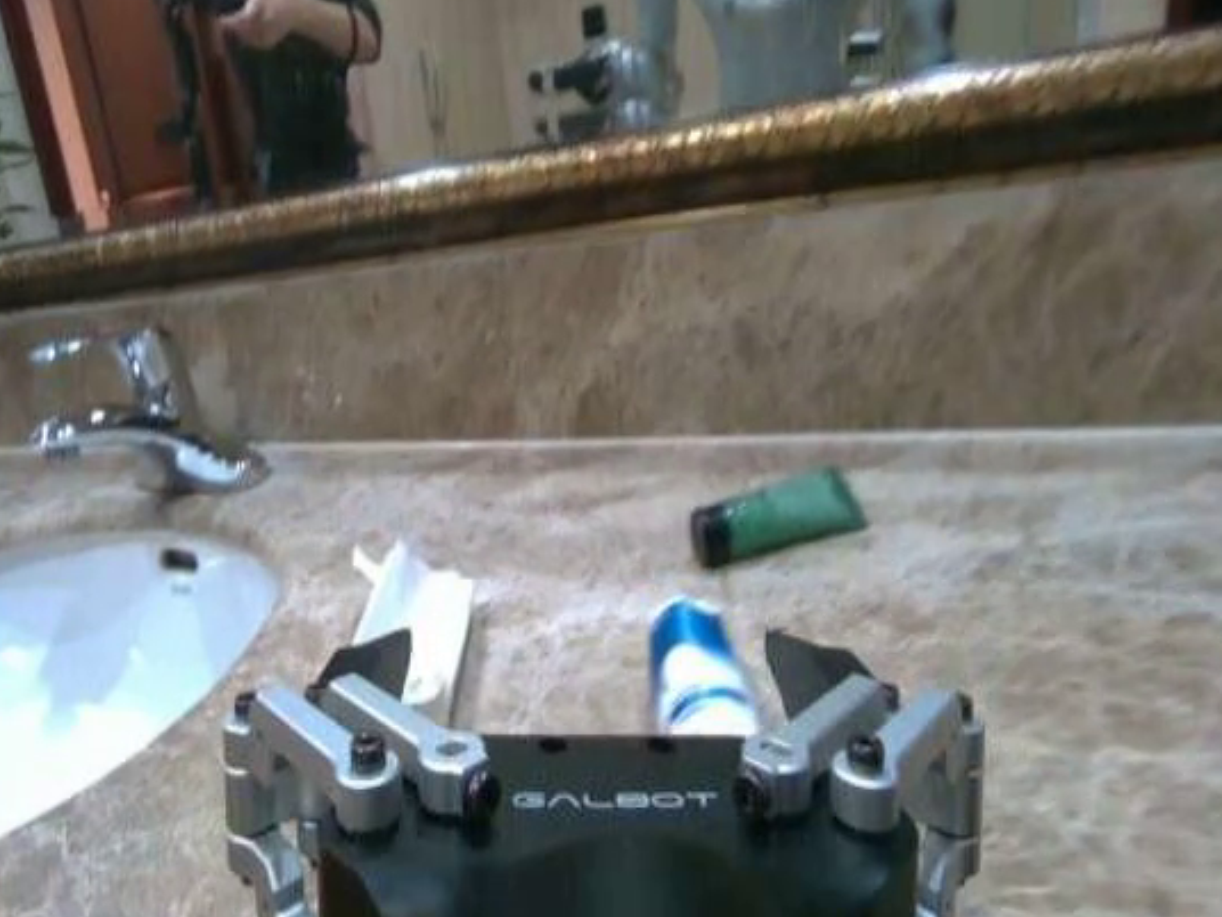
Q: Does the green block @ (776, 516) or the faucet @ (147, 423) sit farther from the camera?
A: the faucet
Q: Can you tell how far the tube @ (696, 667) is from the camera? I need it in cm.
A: 29.3 centimeters
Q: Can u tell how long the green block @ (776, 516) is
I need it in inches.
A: 3.9 inches
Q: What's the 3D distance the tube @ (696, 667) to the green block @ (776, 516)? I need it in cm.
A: 15.1 centimeters
